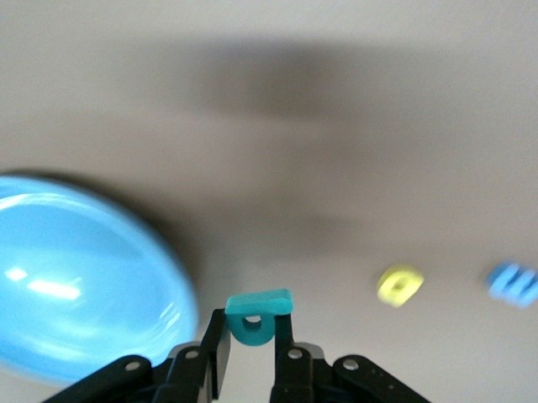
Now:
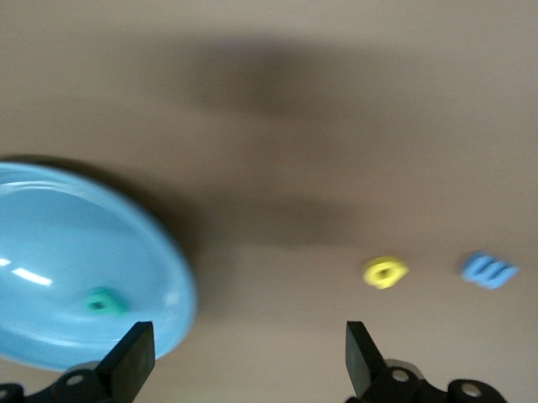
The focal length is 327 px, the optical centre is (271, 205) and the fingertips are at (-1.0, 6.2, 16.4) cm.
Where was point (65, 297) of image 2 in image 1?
[70, 310]
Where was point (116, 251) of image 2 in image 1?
[115, 267]
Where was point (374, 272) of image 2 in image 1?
[389, 286]
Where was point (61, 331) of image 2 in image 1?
[66, 343]
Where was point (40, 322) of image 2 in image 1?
[46, 333]
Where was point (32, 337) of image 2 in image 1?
[38, 348]
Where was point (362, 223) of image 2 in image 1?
[374, 233]
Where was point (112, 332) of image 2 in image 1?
[114, 347]
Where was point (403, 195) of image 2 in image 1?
[418, 202]
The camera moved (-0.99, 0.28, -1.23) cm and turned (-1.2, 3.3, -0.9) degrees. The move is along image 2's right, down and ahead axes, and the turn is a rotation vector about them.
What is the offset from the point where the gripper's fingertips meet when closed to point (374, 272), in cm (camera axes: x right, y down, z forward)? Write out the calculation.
Match in image 1: (389, 286)
Lens distortion: small
With the camera's turn undone = (389, 286) rotated by (1.2, -3.3, 0.9) degrees = (366, 279)
Disparity in x = 366 − 374 = -8 px, too small to triangulate
Depth ≈ 25.2 cm
Right of the camera = (x − centre x) × depth / focal length = (374 − 271) × 25.2 / 327 = 7.9 cm
Down from the camera = (y − centre y) × depth / focal length = (272 − 205) × 25.2 / 327 = 5.2 cm
From the fingertips = (right, down, depth) − fingertips = (7.9, 5.2, 25.2) − (-1.0, 6.2, 16.4) = (8.9, -1.0, 8.8) cm
If I closed now, would that point be between the fingertips? no
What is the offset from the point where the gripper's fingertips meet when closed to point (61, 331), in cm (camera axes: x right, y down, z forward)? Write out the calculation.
Match in image 1: (66, 343)
Lens distortion: small
With the camera's turn undone = (66, 343) rotated by (1.2, -3.3, 0.9) degrees = (39, 337)
Disparity in x = 39 − 61 = -22 px
Pixels from centre = 39 − 271 = -232 px
Depth = (focal length × move right − pixels from centre × move ahead) / disparity = (327 × (-0.99) − (-232) × (-1.23)) / (-22) = (-323.73 − 285.36) / (-22) = -609.09 / (-22) = 27.7 cm
Right of the camera ≈ -18.0 cm
Down from the camera ≈ 10.8 cm
From the fingertips = (right, down, depth) − fingertips = (-18.0, 10.8, 27.7) − (-1.0, 6.2, 16.4) = (-17.0, 4.6, 11.3) cm
If I closed now, would that point be between the fingertips? no
